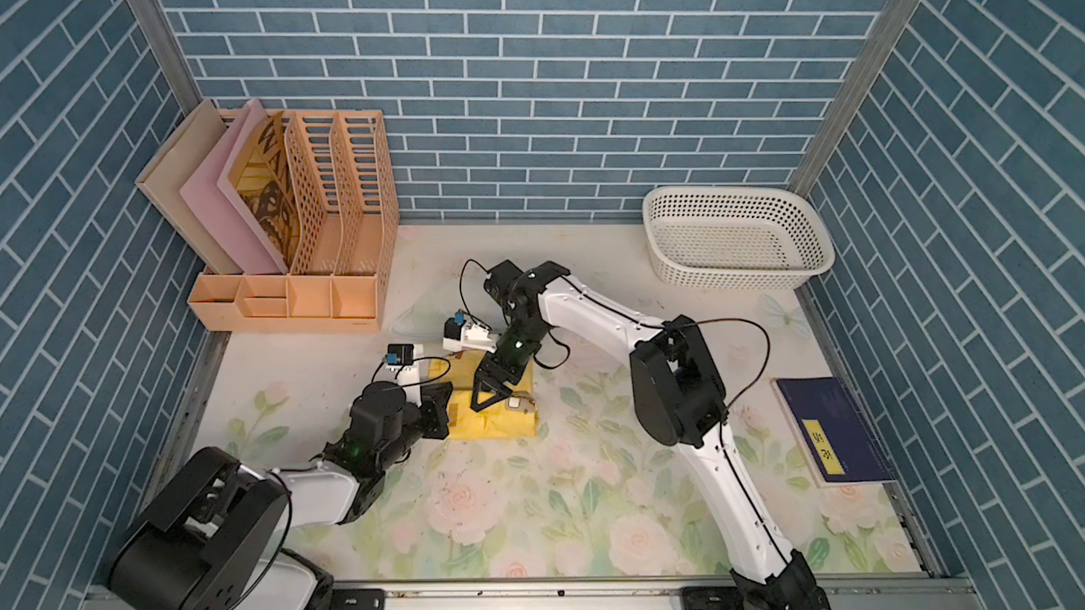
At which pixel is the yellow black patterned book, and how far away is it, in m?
(263, 175), 1.006 m
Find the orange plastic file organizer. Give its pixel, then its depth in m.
(342, 274), 1.088 m
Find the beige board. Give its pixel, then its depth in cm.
(163, 181), 88.3 cm
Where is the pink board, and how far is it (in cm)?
(214, 194), 87.2 cm
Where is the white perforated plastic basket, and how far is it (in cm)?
(699, 240), 120.0 cm
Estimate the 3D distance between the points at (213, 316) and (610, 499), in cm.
76.1
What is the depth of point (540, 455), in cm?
90.5
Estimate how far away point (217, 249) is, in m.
0.974
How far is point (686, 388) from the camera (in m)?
0.645
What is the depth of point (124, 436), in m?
0.851
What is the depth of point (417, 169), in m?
1.173
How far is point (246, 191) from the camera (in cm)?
93.4
